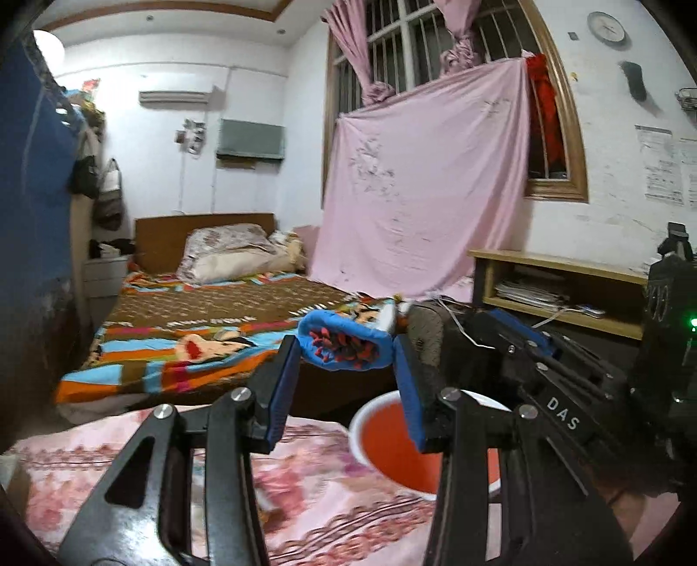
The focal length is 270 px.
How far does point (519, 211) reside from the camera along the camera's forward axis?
0.876 meters

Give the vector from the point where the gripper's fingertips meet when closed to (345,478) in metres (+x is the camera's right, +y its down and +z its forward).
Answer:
(0.002, 0.170, 0.087)

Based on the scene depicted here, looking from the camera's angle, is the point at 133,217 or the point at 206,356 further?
the point at 133,217

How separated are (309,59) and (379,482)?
3.080 meters

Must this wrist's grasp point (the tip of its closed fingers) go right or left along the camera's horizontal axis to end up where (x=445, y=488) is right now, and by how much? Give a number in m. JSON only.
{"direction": "right", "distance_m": 0.023}

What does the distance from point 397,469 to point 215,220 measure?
95.33 inches

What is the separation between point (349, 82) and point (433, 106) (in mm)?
923

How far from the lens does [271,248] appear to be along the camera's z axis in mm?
2144

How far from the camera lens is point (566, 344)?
14.2cm

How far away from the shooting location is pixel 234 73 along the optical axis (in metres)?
2.082

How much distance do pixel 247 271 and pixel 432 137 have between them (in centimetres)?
155.6

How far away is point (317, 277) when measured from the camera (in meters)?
1.869

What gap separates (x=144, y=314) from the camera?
100.2 centimetres

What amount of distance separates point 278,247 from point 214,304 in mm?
1025

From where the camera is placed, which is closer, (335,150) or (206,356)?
(206,356)

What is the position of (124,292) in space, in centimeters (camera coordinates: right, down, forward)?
(-142.6, 9.8, 130.9)

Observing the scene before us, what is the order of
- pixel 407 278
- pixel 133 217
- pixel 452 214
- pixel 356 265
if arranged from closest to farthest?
1. pixel 452 214
2. pixel 407 278
3. pixel 356 265
4. pixel 133 217

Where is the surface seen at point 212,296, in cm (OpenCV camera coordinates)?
(-75.6, 10.9, 140.8)

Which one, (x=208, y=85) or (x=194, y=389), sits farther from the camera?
(x=208, y=85)

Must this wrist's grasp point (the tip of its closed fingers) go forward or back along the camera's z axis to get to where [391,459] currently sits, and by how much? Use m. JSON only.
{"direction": "forward", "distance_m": 0.304}

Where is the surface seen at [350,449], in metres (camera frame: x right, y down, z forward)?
(0.008, 0.227, 0.302)

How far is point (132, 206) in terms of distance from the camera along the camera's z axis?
5.937 ft

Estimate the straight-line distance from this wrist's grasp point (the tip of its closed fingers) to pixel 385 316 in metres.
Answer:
0.815

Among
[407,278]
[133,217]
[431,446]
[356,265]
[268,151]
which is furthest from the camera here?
[268,151]

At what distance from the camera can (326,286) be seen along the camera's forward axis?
1687mm

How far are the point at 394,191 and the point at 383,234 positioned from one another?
257 mm

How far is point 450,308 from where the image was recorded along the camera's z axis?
89.7cm
